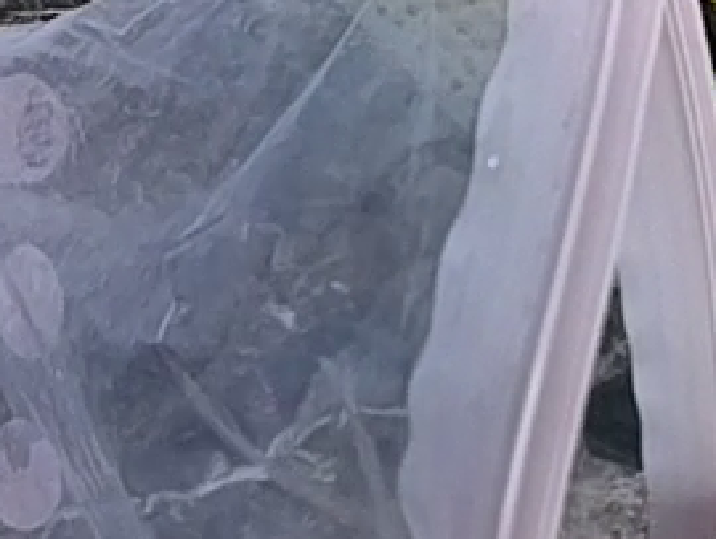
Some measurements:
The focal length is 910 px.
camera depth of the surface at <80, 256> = 32 cm
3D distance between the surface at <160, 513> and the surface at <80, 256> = 9 cm
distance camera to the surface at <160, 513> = 30 cm
